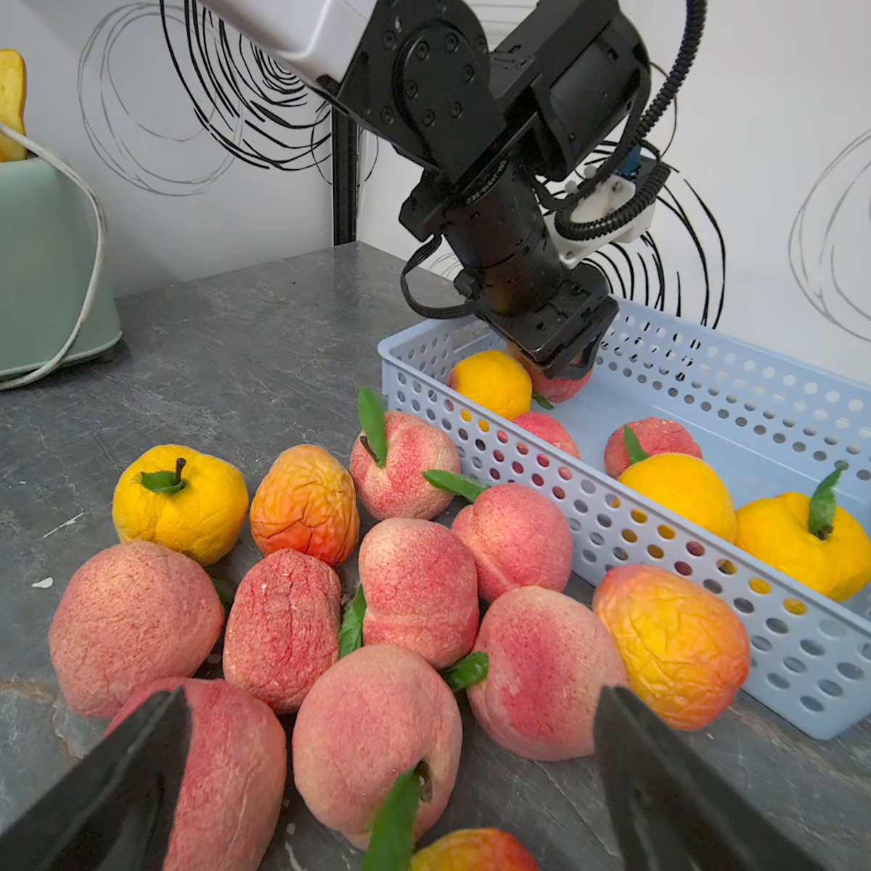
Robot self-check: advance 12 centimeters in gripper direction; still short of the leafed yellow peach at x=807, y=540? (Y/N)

Y

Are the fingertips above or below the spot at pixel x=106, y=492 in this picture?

below

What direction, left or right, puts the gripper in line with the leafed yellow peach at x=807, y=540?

right

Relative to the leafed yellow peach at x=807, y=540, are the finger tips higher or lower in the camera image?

lower

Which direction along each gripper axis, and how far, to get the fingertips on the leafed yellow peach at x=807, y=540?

23.1 centimeters right, 8.4 centimeters down, 15.8 centimeters forward

